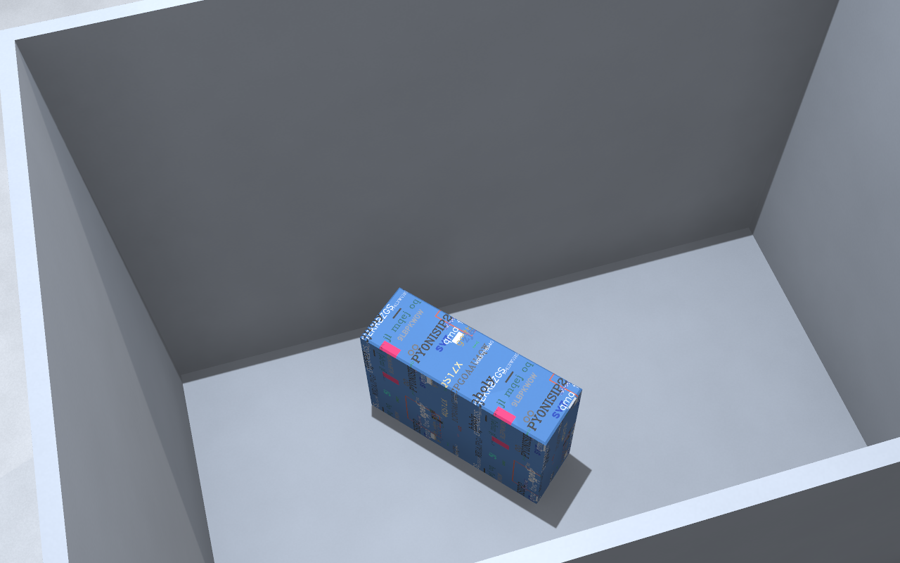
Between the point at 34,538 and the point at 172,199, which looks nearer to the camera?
the point at 172,199

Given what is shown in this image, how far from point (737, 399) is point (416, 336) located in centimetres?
15.9

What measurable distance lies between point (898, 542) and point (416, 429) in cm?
22.1

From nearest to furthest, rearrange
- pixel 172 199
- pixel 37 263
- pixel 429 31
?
pixel 37 263 < pixel 429 31 < pixel 172 199

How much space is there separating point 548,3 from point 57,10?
0.38 meters

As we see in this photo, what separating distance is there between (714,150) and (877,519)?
0.23m

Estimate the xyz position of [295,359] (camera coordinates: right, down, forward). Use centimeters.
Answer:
(-7.3, 3.7, 50.4)

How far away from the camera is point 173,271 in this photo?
1.420 ft

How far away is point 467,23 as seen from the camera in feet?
1.20

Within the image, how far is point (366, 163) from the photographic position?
41.1cm

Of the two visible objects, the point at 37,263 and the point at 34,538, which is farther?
the point at 34,538

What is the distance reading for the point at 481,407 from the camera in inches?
16.49

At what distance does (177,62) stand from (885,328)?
29.6 cm

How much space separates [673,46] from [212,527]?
27.7 cm

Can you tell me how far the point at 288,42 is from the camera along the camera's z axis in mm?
349

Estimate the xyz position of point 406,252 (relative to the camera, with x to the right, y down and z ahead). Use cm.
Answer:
(-1.9, -1.3, 47.0)

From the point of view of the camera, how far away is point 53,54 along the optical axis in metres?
0.33

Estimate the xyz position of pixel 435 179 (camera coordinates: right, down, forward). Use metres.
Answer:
(-0.006, -0.041, 0.432)

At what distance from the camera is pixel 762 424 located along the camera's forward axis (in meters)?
0.48

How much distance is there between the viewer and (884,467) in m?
0.24

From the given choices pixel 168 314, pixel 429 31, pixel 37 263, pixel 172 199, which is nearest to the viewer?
pixel 37 263

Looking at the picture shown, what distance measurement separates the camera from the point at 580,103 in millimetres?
419
